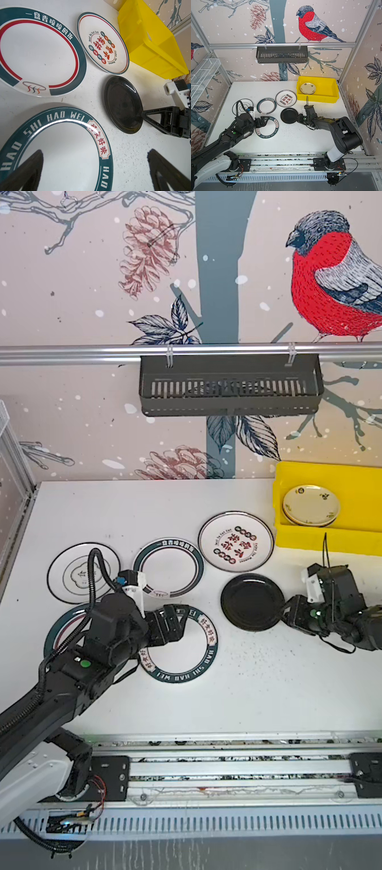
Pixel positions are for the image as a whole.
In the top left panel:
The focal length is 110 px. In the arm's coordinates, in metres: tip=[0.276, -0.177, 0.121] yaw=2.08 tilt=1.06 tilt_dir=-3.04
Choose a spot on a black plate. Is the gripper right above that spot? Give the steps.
Black plate: at (123, 104)
Spot straight below the gripper: (55, 153)
Gap right in the image ≈ 0.173 m
Gap up in the image ≈ 0.112 m
Image right, in the arm's axes = (cos(yaw), sin(yaw)) = (cos(2.08), sin(2.08)) = (-0.487, 0.873)
Image up, in the arm's axes = (-sin(yaw), cos(yaw)) = (-0.873, -0.487)
Move = gap right * image right + gap up * image up = 0.173 * (-0.487, 0.873) + 0.112 * (-0.873, -0.487) = (-0.182, 0.096) m
Goal = tip + move = (0.276, -0.177) + (-0.182, 0.096) = (0.094, -0.081) m
Length of the move = sqrt((-0.182)^2 + 0.096^2) = 0.206 m
Lined up (within 0.02 m)? 0.206 >= 0.02, so no
